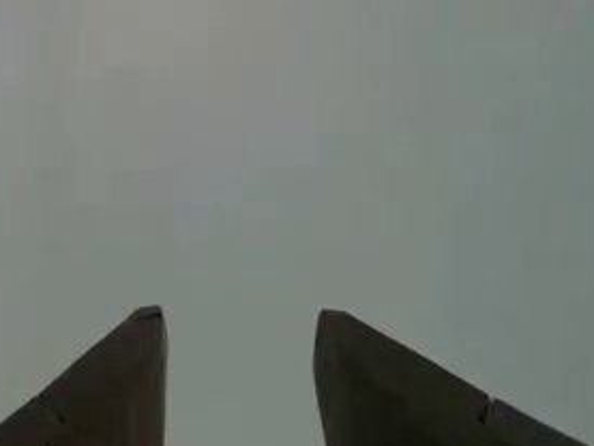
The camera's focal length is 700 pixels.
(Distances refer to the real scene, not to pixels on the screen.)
A straight line from the point at (284, 322) to the point at (196, 254) would be 0.049 m long.
The vector from the point at (221, 20) to the point at (269, 123) has a length of 0.047 m.
The distance from the camera to the point at (348, 164) is 0.306 m.
